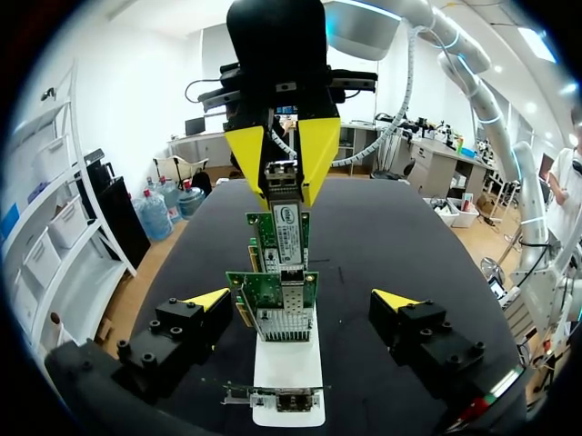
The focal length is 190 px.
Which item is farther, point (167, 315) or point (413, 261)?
point (413, 261)

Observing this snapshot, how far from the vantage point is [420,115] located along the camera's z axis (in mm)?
2205

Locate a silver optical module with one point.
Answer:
[281,175]

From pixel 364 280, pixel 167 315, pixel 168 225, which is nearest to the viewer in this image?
pixel 167 315

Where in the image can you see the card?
(265, 289)

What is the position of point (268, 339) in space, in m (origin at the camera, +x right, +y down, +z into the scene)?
(-0.036, 0.136, 0.190)

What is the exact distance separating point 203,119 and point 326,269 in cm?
269.1

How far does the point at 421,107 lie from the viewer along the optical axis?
7.003 ft

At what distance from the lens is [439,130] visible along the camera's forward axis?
2036 millimetres

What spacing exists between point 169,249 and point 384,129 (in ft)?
9.09

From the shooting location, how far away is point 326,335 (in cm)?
22.0

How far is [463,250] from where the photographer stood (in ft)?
1.11

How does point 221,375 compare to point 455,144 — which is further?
point 455,144

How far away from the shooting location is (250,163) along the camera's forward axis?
0.11 metres

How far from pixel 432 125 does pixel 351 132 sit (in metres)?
1.17

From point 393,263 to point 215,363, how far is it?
334mm

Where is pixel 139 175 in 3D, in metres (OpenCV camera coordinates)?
(-1.827, -0.529, 1.561)

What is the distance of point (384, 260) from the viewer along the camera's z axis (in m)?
0.33

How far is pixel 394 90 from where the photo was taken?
7.041 feet
